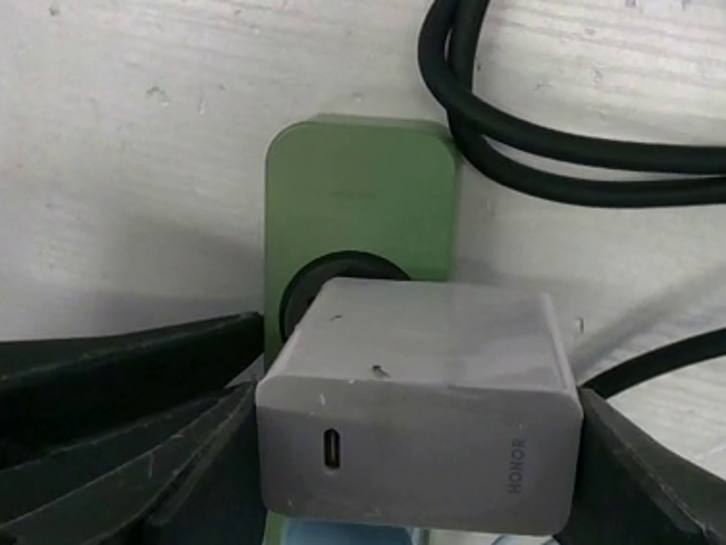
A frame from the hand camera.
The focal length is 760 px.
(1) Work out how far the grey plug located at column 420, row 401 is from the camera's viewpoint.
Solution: In camera coordinates, the grey plug located at column 420, row 401 has a depth of 0.123 m.
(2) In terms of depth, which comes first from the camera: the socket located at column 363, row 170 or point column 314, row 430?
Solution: Depth-wise, of the socket located at column 363, row 170 and point column 314, row 430, the nearer is point column 314, row 430.
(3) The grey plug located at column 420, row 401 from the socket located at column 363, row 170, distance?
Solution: The estimated distance from the socket located at column 363, row 170 to the grey plug located at column 420, row 401 is 0.071 m.
